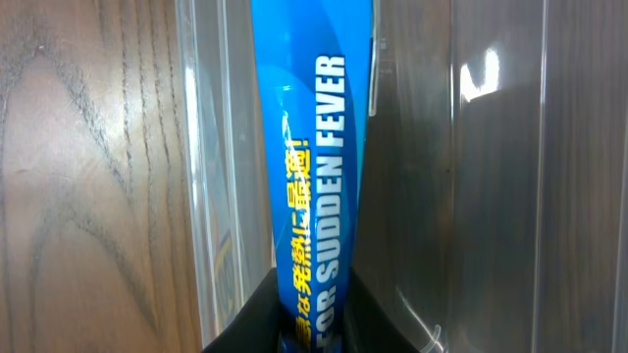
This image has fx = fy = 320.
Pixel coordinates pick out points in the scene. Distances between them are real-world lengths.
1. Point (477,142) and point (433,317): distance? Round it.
11 cm
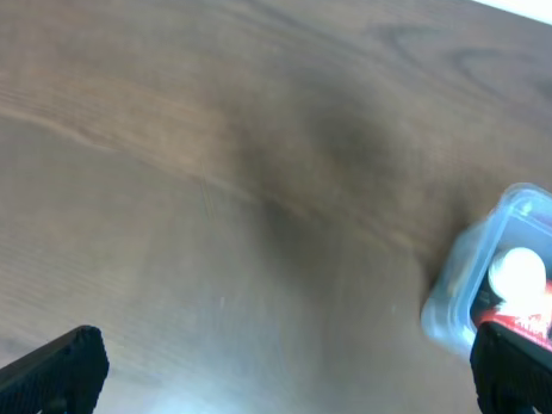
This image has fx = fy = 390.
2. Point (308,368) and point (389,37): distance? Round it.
38 cm
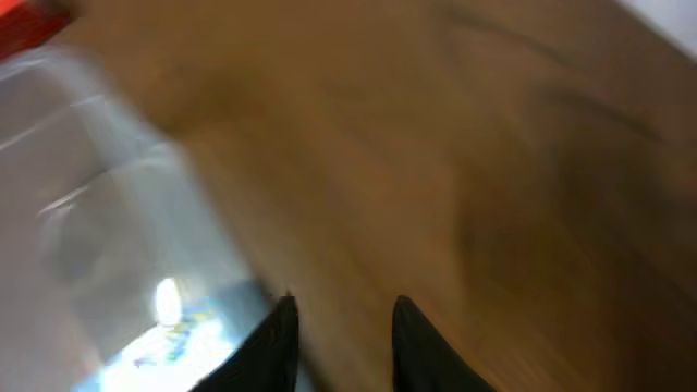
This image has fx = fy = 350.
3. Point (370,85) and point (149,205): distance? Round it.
18 cm
